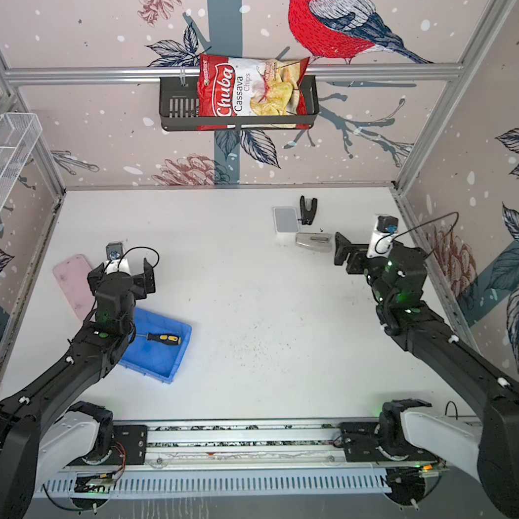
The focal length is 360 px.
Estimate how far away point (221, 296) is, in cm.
97.1
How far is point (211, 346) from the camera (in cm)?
88.3
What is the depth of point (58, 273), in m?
0.992
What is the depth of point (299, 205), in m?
1.182
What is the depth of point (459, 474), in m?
0.724
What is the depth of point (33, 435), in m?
0.415
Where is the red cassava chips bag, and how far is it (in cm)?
(229, 86), 89.2 cm
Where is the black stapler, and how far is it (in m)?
(307, 215), 1.131 m
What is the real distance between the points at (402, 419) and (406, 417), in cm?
1.4
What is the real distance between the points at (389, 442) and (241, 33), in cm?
94.8
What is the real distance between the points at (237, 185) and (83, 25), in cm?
66.4
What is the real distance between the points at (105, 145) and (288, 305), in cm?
74.2
